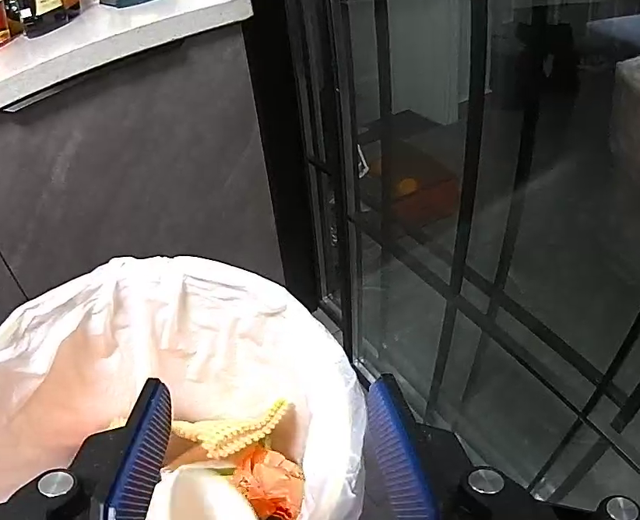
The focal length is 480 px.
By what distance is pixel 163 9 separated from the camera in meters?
0.693

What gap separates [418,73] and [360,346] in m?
0.633

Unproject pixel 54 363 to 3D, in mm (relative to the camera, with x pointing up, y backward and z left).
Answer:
(-74, -299, 186)

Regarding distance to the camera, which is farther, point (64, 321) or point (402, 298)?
point (402, 298)

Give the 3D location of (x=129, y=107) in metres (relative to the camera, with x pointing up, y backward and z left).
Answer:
(0.242, -0.688, 0.293)

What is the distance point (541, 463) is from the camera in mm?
607

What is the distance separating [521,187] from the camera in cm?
47.8

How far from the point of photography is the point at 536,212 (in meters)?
0.473

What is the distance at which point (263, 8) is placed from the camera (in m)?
0.736

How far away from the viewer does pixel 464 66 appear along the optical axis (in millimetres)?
470

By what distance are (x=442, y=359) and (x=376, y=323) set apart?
0.624ft

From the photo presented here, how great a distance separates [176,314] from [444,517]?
289mm

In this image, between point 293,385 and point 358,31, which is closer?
point 293,385

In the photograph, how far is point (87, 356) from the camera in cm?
32.6

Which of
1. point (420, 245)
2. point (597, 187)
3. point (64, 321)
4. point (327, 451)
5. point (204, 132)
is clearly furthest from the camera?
point (204, 132)

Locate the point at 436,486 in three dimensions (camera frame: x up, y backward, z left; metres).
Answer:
(-0.040, -0.078, -0.022)

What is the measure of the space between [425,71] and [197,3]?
40.7cm

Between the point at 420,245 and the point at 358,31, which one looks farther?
the point at 420,245

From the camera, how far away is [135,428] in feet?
0.292

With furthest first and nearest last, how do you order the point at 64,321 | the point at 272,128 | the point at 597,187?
1. the point at 272,128
2. the point at 597,187
3. the point at 64,321

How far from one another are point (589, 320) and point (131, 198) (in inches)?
27.71

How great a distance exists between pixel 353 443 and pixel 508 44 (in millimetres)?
383

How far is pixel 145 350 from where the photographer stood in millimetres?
345
